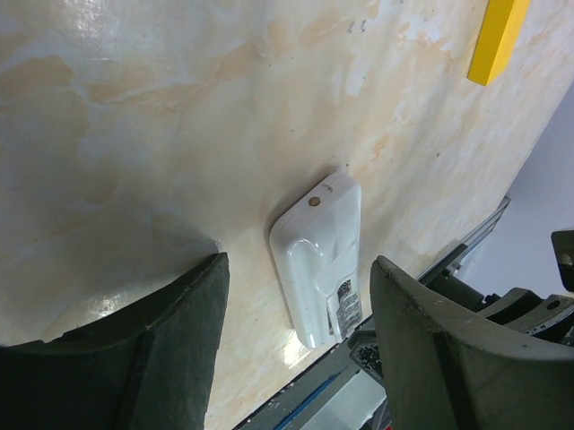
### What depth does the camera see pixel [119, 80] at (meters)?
Approximately 0.087 meters.

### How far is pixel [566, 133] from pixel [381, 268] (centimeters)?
Approximately 66.4 centimeters.

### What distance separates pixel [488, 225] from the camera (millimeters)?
Approximately 669 millimeters.

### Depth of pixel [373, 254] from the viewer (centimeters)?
Approximately 29.2 centimeters.

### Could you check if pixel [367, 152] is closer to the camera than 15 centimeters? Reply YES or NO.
NO.

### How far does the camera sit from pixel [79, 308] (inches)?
Approximately 4.5 inches.

